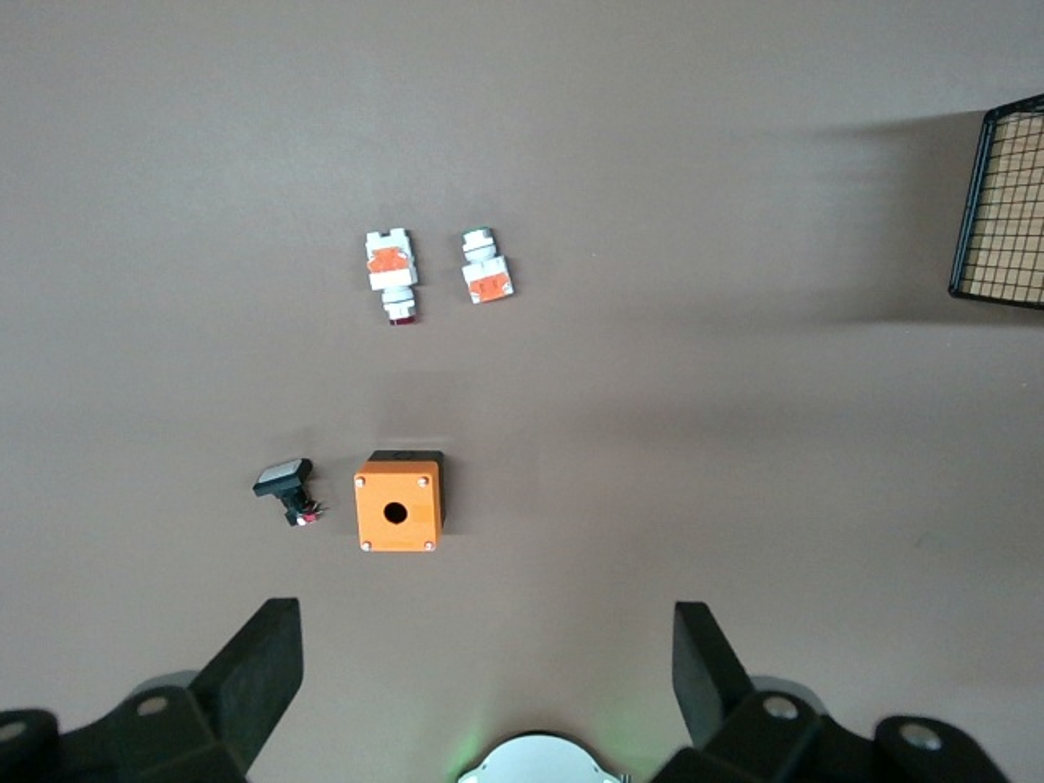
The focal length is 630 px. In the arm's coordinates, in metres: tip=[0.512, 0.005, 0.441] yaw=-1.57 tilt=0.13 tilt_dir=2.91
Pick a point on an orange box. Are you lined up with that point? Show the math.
Orange box: at (397, 506)
Going straight down, the gripper lands at: (530, 361)
Error right in the image ≈ -0.126 m
Error up in the image ≈ -0.129 m
Image right, in the arm's axes = (cos(yaw), sin(yaw)) = (cos(-1.57), sin(-1.57)) = (0.001, -1.000)
Image up, in the arm's axes = (-sin(yaw), cos(yaw)) = (1.000, 0.001)
Move = error right × image right + error up × image up = -0.126 × (0.001, -1.000) + (-0.129) × (1.000, 0.001) = (-0.129, 0.126) m
Target = tip + move = (0.512, 0.005) + (-0.129, 0.126) = (0.383, 0.131) m
Length of the move = √((-0.129)² + 0.126²) = 0.180 m
Lined up (within 0.02 m)? 0.180 ≥ 0.02, so no
